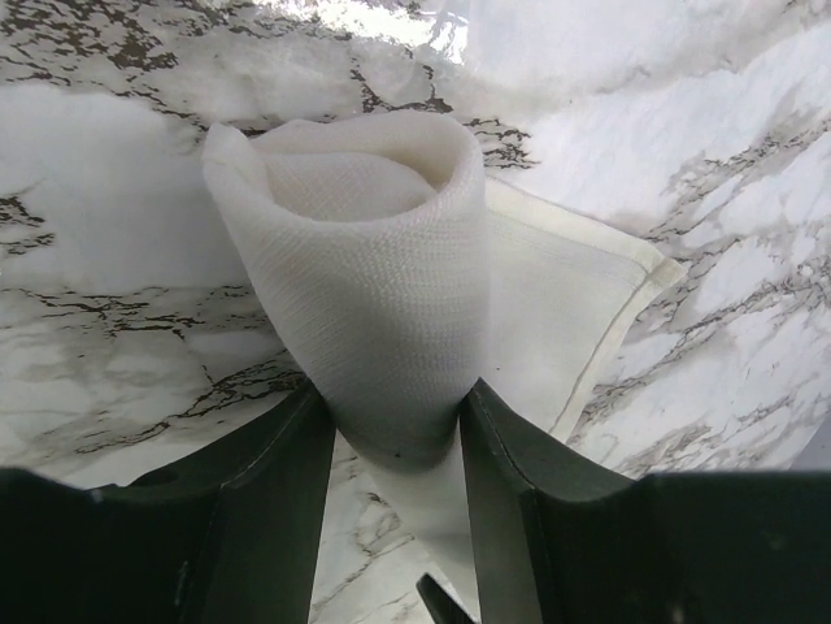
1. What is the Euclidean distance from the gripper fingertips to the cream-white napkin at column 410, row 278?
a. 5.5 cm
b. 2.5 cm
c. 11.9 cm
a. 5.5 cm
